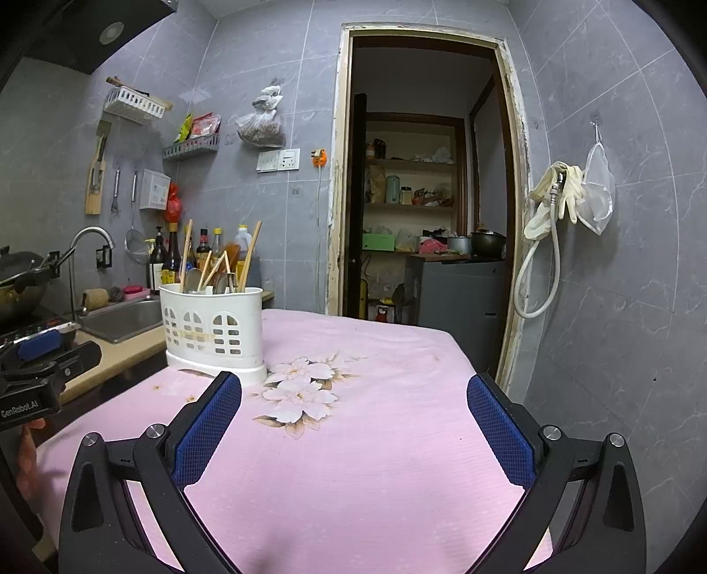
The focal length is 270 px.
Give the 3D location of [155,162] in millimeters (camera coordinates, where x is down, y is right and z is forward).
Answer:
(-559, -825, 822)

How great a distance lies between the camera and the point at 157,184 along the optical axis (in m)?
0.802

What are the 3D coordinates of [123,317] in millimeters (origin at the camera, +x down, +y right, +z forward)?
(73, -747, 656)

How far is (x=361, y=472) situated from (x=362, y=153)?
1.822 metres

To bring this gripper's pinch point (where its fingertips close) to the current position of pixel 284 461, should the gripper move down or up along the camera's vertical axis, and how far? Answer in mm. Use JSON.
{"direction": "down", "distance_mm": 113}

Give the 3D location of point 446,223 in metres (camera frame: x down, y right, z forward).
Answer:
(-0.598, 0.796, 2.123)

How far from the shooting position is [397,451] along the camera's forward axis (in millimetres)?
224

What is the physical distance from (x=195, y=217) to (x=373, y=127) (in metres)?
1.775

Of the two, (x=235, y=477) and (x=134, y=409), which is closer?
(x=235, y=477)

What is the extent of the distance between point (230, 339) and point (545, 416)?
3.396ft

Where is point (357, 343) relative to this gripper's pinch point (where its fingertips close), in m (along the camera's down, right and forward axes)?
(0.054, 0.012, 0.375)

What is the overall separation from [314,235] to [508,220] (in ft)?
2.546

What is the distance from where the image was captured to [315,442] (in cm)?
23.8

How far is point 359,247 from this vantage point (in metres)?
1.751

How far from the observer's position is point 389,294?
2.146m

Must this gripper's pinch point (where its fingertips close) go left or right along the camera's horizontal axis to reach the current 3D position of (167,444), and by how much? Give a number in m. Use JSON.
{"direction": "left", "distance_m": 0.056}

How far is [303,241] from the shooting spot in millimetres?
957

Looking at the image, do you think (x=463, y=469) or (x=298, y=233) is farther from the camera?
(x=298, y=233)

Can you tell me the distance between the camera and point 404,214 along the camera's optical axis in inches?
85.08

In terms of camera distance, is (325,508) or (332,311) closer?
(325,508)

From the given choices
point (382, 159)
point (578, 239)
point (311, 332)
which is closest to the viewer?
point (311, 332)

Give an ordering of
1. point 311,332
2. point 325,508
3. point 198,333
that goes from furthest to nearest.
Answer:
point 311,332 > point 198,333 > point 325,508

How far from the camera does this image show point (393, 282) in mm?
2183

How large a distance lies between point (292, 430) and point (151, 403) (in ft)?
0.613

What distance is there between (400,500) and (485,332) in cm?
131.4

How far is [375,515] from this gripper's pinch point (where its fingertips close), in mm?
127

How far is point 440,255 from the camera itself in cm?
134.5
